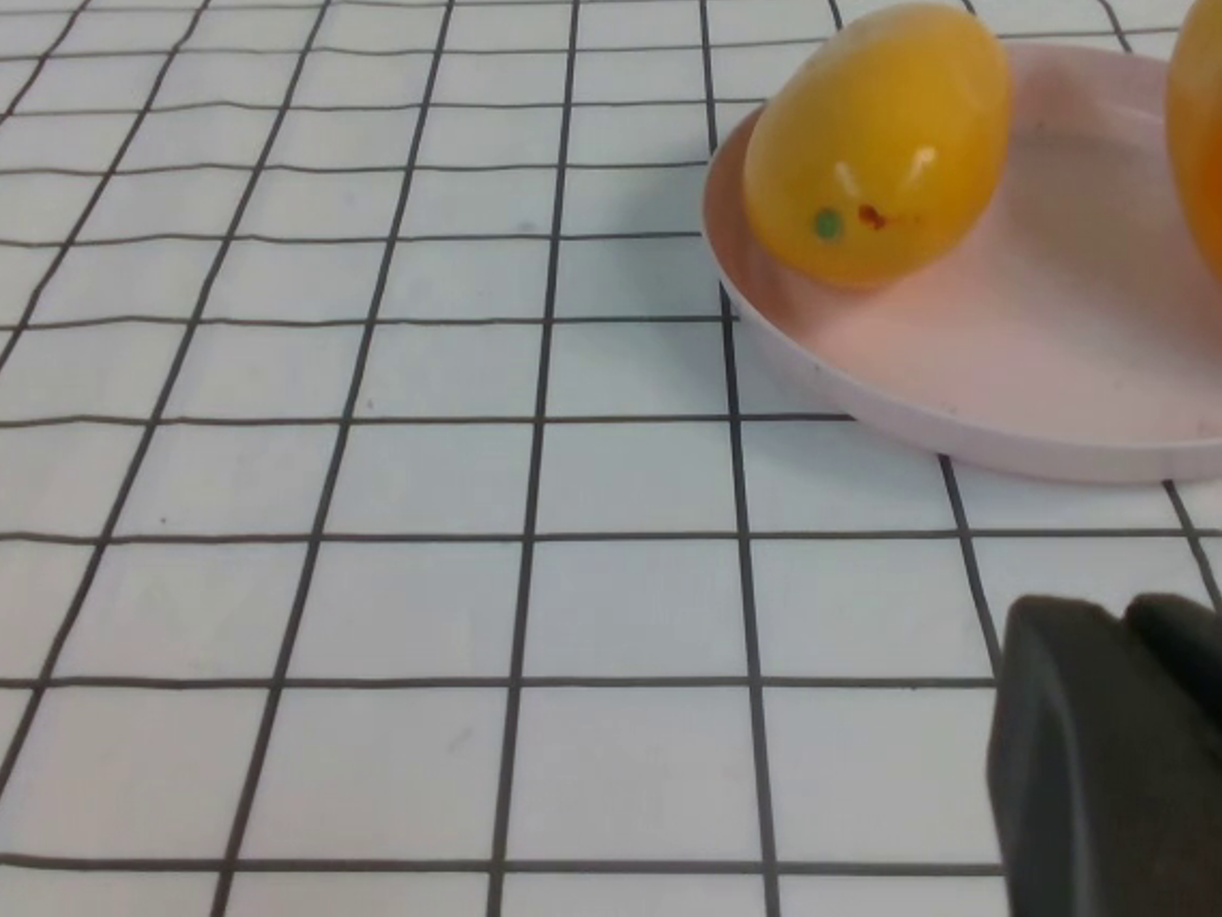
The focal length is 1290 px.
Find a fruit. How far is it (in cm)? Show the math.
Position in the image: (877, 153)
Opposite edges: (799, 69), (969, 224)
Size in the image = sqrt((969 - 799)^2 + (224 - 69)^2) = 230 px
True size: about 5.8 cm
Depth = focal length * true size / size in the image = 1290 * 5.8 / 230 = 32.5 cm
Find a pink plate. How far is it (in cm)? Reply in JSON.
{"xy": [1072, 346], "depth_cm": 32.8}
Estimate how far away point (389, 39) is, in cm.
47.4
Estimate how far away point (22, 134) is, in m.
0.436
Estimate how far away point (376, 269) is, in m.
0.371
